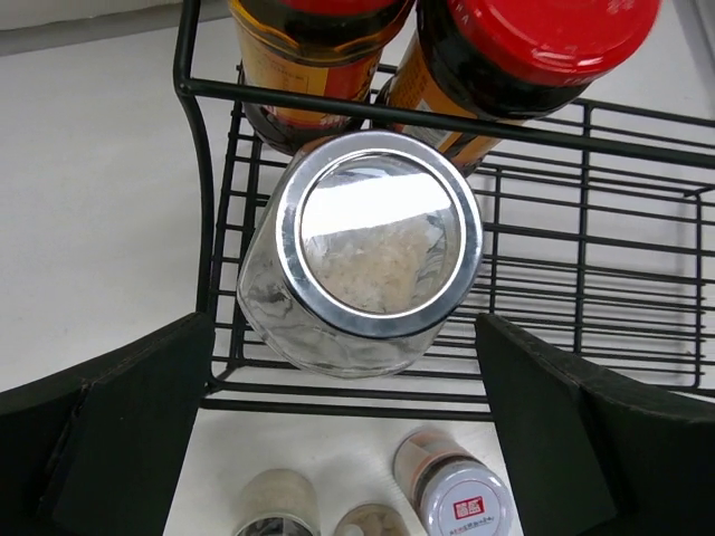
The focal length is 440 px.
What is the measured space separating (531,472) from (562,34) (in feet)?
0.376

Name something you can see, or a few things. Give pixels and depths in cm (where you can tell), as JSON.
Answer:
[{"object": "silver lid", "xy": [377, 235], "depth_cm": 14.1}, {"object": "black wire rack", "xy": [626, 141]}]

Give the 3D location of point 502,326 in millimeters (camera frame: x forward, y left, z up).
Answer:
(128, -41, -15)

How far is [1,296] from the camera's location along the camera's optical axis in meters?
0.339

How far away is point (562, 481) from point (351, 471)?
0.312 metres

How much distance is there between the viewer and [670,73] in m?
0.451

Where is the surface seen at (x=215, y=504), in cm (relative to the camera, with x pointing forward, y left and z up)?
(35.2, 11.8, -18.7)

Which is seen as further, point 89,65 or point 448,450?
point 89,65

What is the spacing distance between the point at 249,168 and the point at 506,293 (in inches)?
9.98

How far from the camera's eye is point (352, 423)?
0.373 meters

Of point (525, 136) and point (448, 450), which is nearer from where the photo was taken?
point (525, 136)

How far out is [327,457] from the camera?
1.209 ft

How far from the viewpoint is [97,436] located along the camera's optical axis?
84 millimetres

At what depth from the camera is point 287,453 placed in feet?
1.193

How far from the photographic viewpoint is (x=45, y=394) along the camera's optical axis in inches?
3.10

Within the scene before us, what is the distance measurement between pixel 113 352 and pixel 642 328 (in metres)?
0.458

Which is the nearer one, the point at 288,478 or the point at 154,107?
the point at 288,478

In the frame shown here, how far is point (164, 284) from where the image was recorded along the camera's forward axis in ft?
1.176
